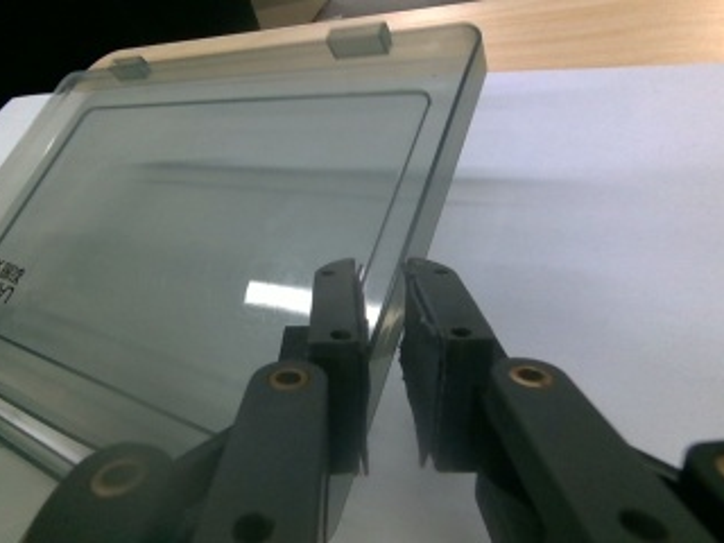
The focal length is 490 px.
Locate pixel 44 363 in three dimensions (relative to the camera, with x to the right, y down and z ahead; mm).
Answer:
(-119, 34, 178)

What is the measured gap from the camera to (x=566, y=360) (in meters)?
0.126

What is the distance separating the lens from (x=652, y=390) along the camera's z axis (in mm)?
116

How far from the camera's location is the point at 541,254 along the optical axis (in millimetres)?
147

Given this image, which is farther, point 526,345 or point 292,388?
point 526,345

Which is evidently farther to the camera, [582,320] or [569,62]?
[569,62]

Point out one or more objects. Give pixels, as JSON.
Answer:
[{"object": "lid", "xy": [222, 213]}]

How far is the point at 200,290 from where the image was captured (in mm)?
165

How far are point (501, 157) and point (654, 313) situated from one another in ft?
0.248

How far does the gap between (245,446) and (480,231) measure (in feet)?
0.393

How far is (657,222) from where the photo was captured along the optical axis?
0.141 m

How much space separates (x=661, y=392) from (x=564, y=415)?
2.67 inches

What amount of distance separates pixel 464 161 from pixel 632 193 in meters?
0.056

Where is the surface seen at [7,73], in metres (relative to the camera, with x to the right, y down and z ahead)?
(-0.539, -0.302, 0.717)

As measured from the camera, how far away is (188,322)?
0.523 feet

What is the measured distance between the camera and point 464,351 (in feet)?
0.244

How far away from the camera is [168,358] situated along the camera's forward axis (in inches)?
6.06

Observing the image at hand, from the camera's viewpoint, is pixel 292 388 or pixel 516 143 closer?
pixel 292 388
